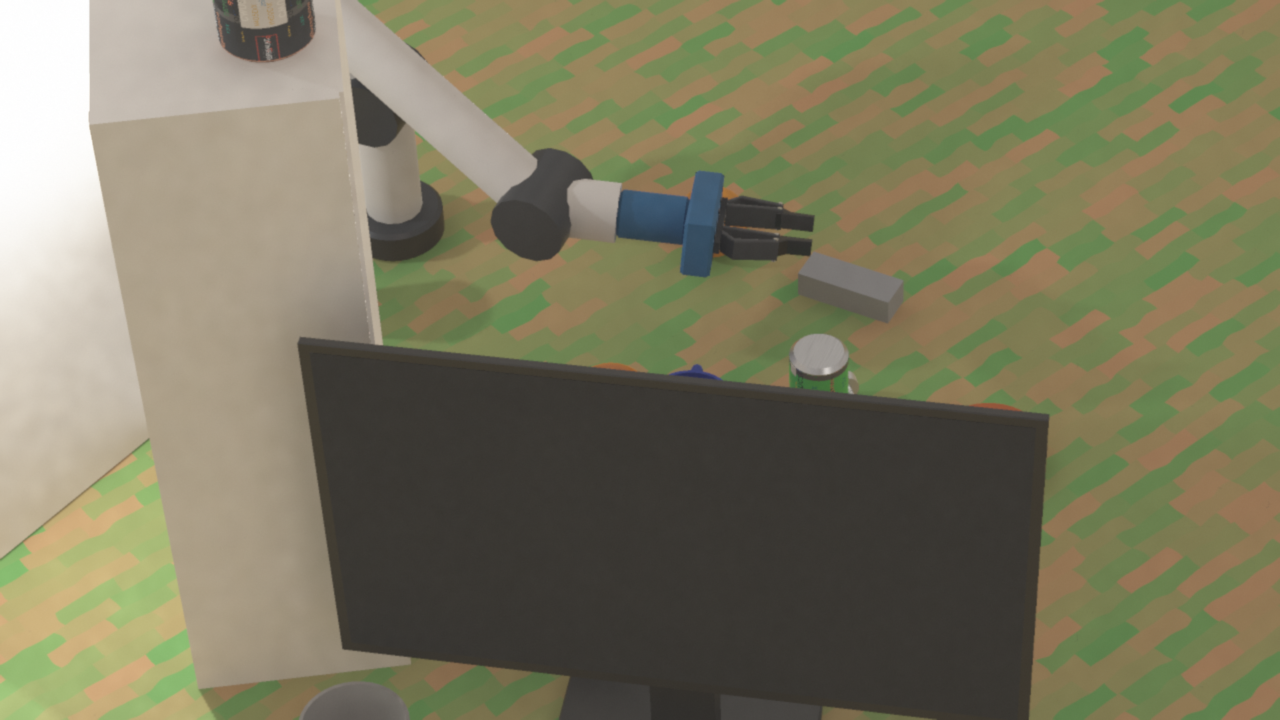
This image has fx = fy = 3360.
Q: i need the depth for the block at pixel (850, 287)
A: 3.21 m.
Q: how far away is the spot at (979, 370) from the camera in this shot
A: 3.16 m.
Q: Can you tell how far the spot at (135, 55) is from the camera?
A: 2.53 m.
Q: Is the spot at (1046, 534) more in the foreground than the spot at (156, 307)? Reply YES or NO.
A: NO.
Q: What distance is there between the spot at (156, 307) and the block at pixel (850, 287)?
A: 0.84 m.
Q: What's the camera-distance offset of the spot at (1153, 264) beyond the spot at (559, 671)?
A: 0.47 m.
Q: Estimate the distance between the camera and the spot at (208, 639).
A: 2.87 m.
